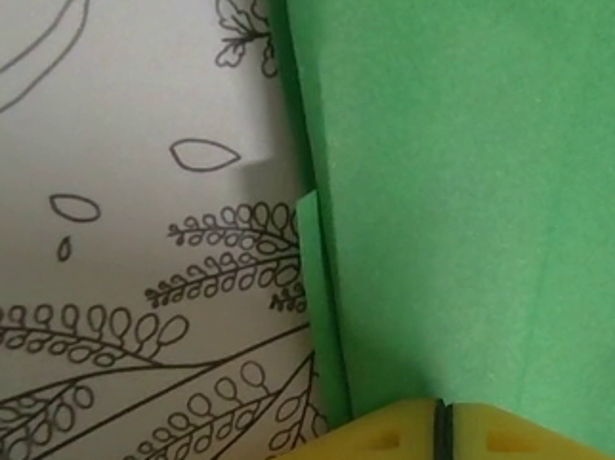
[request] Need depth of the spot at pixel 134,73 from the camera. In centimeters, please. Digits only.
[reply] 7.4
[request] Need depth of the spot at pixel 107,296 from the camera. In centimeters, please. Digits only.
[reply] 7.7
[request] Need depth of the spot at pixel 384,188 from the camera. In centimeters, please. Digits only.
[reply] 8.4
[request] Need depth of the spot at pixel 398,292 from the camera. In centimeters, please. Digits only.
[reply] 8.8
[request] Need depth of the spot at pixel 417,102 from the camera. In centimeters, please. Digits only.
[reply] 8.3
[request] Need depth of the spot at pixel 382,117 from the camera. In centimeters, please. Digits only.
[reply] 8.2
